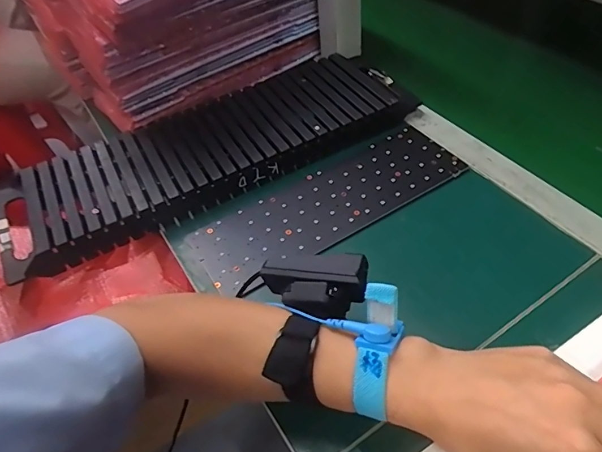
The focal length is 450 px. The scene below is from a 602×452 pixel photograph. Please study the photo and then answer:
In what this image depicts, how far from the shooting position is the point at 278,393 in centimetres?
30.9

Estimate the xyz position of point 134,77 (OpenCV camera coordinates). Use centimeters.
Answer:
(-19.2, -17.2, 53.1)

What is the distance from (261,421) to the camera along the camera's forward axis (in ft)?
3.461

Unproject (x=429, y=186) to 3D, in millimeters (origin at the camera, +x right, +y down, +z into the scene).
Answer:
(131, -41, 458)

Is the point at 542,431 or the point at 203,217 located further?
the point at 203,217

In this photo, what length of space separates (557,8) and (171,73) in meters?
0.617

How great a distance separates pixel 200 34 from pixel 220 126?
128 mm

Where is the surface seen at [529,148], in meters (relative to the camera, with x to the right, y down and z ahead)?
(0.446, -0.150, 0.871)

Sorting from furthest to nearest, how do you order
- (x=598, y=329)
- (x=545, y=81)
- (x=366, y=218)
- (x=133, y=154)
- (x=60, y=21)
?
1. (x=545, y=81)
2. (x=60, y=21)
3. (x=133, y=154)
4. (x=366, y=218)
5. (x=598, y=329)

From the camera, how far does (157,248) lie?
1.112 metres

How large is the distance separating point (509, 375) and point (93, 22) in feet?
1.618

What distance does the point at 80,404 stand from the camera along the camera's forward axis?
250mm

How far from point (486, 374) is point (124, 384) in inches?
8.34

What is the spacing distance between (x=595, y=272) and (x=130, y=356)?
366 mm

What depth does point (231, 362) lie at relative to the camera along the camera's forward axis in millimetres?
299

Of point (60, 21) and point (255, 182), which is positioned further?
point (60, 21)

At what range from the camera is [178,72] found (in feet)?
1.821

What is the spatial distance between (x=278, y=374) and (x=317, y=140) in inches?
10.96

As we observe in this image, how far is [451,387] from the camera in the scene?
0.254 meters

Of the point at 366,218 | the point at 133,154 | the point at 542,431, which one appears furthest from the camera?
the point at 133,154

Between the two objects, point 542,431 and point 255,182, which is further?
point 255,182

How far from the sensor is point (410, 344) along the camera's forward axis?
278 millimetres

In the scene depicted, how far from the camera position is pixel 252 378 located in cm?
30.2
